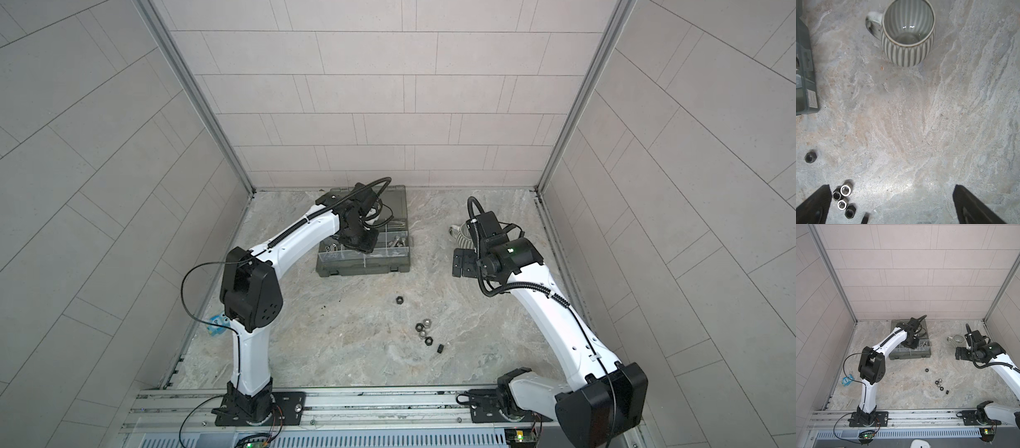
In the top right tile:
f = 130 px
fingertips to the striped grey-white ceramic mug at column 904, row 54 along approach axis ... 18.2 cm.
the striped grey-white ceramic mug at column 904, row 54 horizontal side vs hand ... Right.
